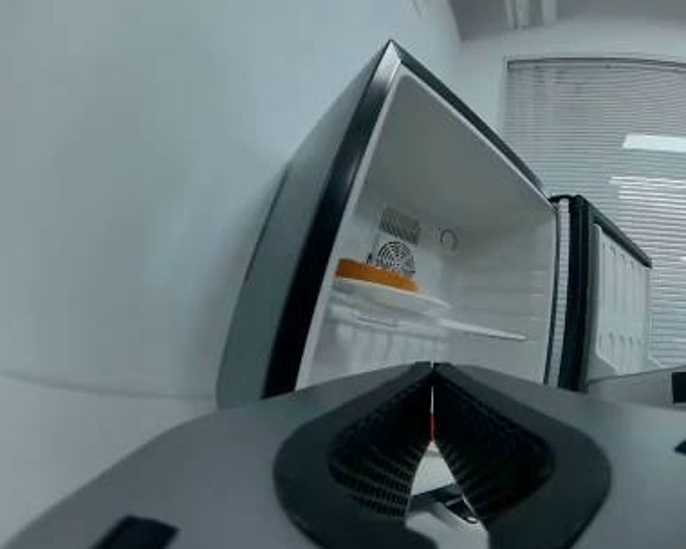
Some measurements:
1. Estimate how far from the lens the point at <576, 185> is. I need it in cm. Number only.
75
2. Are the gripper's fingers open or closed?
Closed, tips touching
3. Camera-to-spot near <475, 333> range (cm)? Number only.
33
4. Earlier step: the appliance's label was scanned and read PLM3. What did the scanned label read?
PLM3
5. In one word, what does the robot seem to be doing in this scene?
Unclear
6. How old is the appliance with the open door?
I can't tell its age from the photo.
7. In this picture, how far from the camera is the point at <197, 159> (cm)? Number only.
41
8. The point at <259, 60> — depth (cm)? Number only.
44
